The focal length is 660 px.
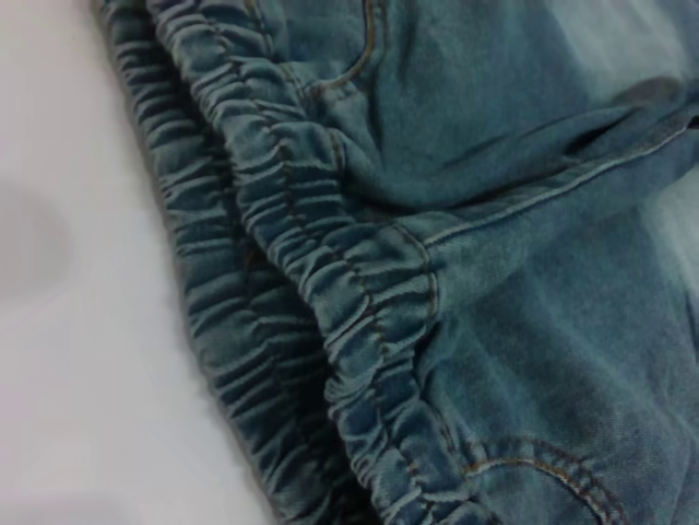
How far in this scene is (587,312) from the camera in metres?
0.28

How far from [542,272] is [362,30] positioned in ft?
0.39

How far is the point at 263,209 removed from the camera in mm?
193

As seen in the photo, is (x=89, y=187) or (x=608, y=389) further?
(x=608, y=389)

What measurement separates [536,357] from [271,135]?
0.13 meters

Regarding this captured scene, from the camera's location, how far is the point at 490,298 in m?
0.25

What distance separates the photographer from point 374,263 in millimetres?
198

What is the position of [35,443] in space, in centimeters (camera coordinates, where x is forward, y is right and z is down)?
(15.6, -7.1, 4.1)

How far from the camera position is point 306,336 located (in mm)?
192

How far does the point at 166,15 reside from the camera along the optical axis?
0.637 feet

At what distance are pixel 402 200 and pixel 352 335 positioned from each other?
0.06 meters

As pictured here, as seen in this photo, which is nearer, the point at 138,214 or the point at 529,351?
the point at 138,214

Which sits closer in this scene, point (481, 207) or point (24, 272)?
point (24, 272)

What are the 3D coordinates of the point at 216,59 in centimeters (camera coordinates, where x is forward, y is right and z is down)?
(19.8, -3.7, -6.1)

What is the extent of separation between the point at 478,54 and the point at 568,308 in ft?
0.39

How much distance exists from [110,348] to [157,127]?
0.07m

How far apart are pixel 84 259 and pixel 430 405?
114mm

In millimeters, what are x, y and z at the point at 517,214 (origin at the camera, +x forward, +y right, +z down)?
(238, 62, -18)

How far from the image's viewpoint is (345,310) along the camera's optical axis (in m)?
0.19

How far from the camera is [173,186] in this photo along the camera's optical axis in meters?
0.19

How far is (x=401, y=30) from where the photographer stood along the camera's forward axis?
0.27 m

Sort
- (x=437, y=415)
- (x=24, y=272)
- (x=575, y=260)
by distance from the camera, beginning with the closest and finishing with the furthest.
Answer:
(x=24, y=272) → (x=437, y=415) → (x=575, y=260)

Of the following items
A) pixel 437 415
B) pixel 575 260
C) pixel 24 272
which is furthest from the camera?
pixel 575 260
